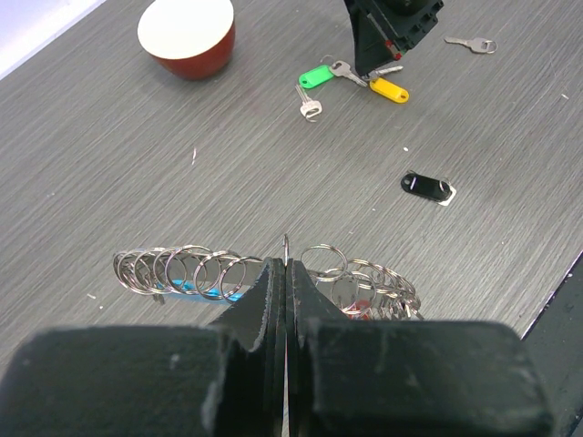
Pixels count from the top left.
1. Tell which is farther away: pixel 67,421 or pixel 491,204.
I think pixel 491,204.
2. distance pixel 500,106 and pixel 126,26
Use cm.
Roughly 51.3 cm in a straight line.
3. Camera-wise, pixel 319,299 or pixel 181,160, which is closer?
That would be pixel 319,299.
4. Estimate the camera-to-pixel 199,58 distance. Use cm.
Maybe 40.0 cm.
